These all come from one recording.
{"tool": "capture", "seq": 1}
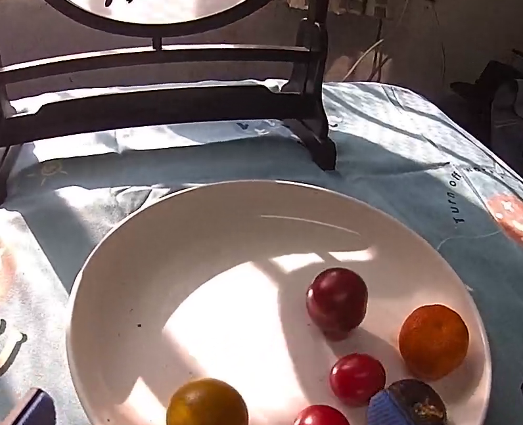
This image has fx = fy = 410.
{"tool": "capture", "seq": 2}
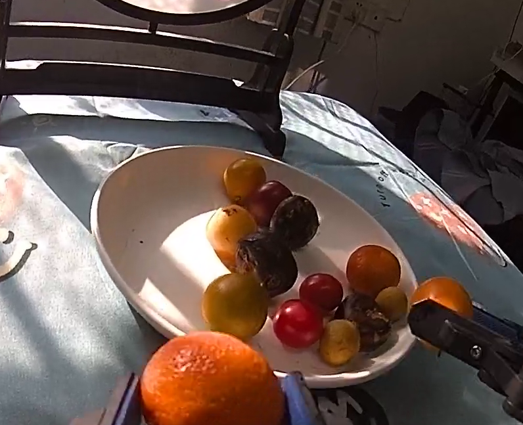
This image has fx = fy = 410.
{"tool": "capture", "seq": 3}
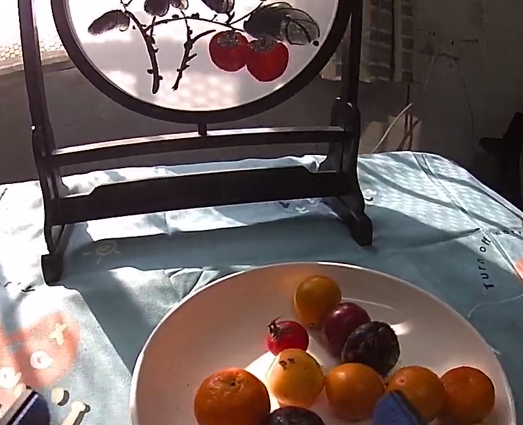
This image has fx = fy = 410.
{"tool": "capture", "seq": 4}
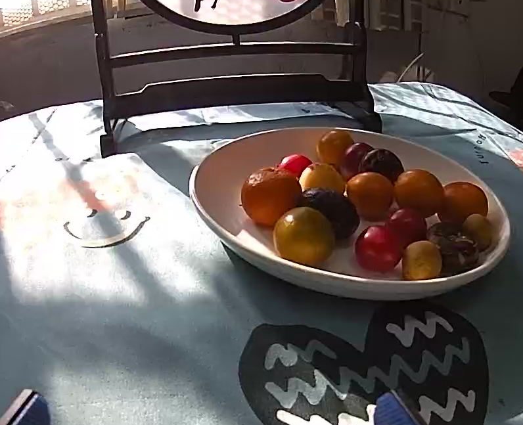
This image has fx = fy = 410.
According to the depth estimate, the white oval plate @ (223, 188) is 340mm from the camera.
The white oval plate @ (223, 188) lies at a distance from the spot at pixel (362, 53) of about 333mm.
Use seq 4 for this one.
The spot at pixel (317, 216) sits 253mm from the camera.
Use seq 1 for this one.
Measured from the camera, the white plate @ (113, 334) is 215mm away.
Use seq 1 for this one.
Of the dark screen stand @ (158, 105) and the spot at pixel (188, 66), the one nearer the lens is the dark screen stand @ (158, 105).
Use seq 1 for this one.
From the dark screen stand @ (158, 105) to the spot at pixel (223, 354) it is 287mm.
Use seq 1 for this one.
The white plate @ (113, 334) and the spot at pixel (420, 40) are 1265mm apart.
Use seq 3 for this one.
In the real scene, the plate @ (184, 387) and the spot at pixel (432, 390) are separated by 164mm, point to point.
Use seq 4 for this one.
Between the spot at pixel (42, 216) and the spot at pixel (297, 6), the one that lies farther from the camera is the spot at pixel (297, 6).
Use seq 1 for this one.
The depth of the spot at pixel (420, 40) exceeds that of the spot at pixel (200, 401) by 975mm.
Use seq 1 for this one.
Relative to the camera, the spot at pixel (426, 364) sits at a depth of 213mm.
